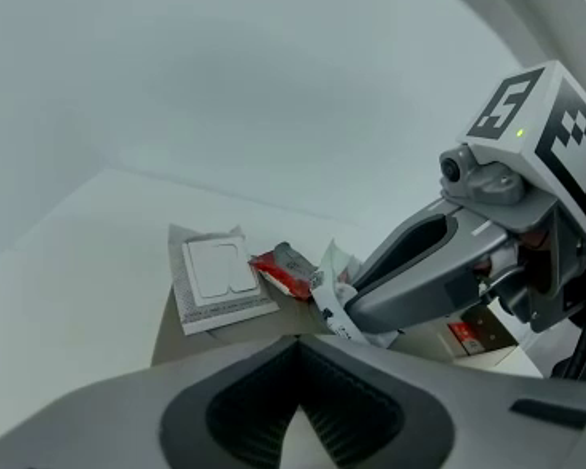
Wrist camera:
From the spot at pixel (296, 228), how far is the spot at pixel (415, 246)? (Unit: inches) 11.2
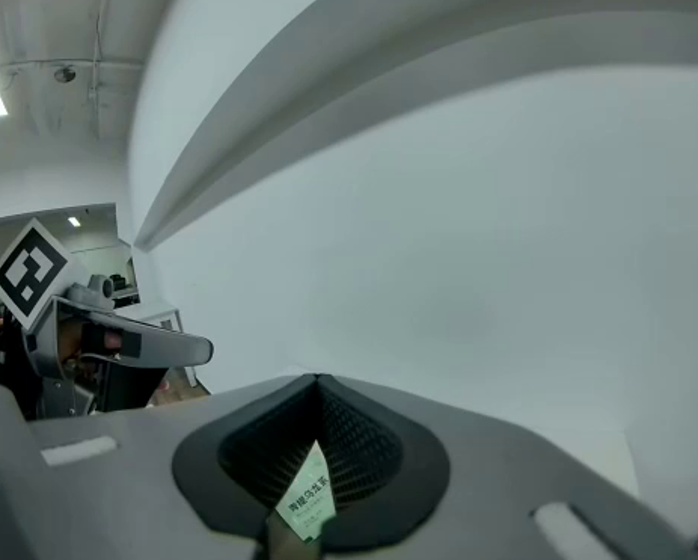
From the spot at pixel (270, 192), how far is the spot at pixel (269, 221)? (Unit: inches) 3.2
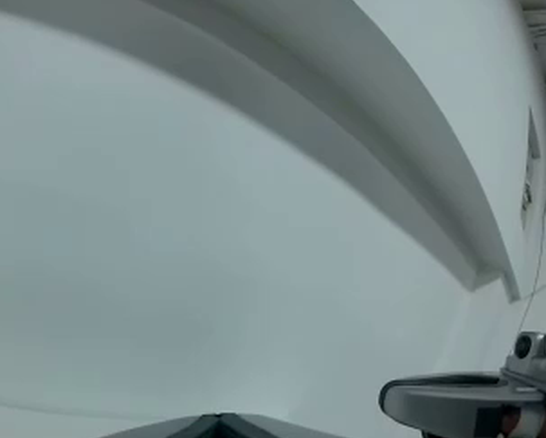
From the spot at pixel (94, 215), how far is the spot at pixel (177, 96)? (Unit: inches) 8.4
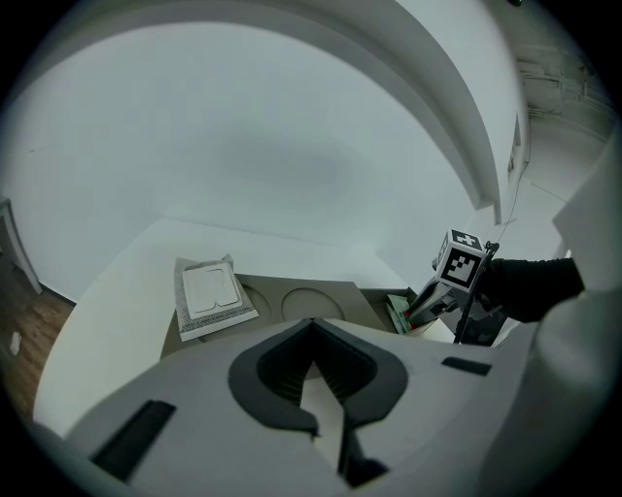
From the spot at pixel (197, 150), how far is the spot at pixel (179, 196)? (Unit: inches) 5.1
